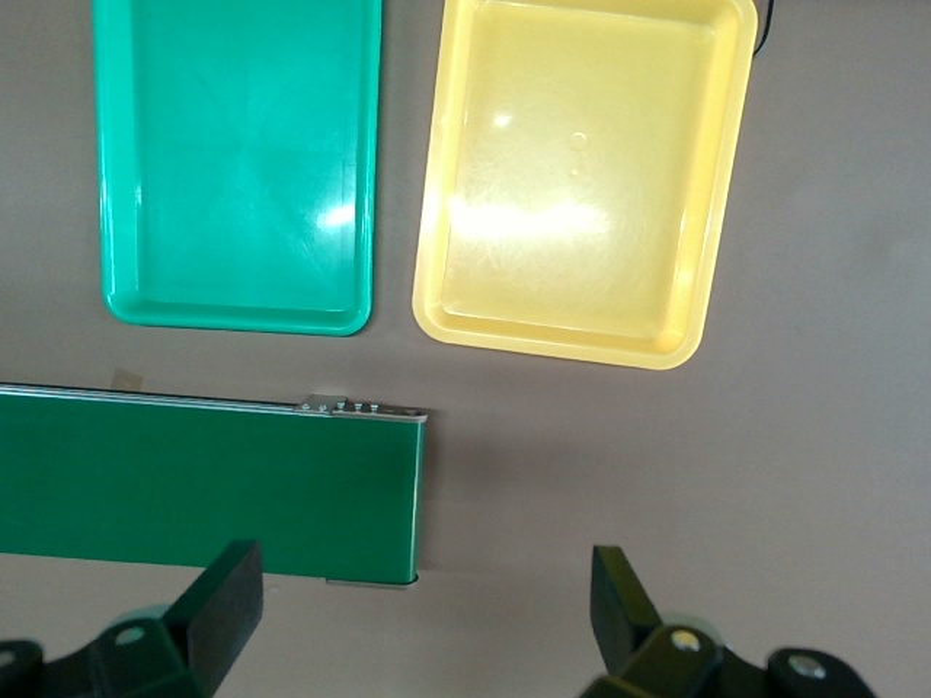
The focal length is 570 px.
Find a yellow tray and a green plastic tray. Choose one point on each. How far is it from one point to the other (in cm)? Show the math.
Yellow tray: pixel (586, 115), depth ≈ 51.0 cm
Green plastic tray: pixel (237, 105), depth ≈ 51.8 cm
Gap across the image ≈ 32.2 cm
Depth gap = 51.8 − 51.0 = 0.8 cm
Total distance = √(gap across the image² + depth gap²) = √(32.2² + 0.8²) = 32.2 cm
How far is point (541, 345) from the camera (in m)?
0.520
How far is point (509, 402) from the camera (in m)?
0.549
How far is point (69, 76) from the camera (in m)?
0.519
